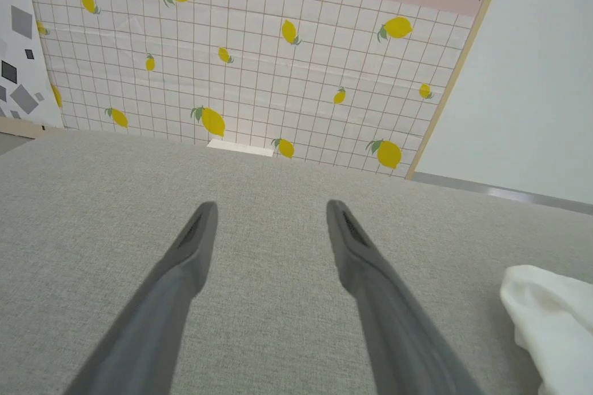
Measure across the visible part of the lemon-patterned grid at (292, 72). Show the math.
Real size ~ 124.9 cm
Edge pixels: (42, 36), (442, 95)
Size in pixels = sqrt((442 - 42)**2 + (95 - 36)**2) = 404 px
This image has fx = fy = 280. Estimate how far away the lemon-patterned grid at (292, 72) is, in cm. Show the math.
Distance from the camera = focal length * real size / size in pixels = 280 * 124.9 / 404 = 86.6 cm
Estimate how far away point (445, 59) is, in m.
0.754
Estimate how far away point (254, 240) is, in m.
0.277
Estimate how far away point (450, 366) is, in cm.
6.0
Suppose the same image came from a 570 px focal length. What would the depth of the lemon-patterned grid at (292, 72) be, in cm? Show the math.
Distance from the camera = focal length * real size / size in pixels = 570 * 124.9 / 404 = 176.2 cm
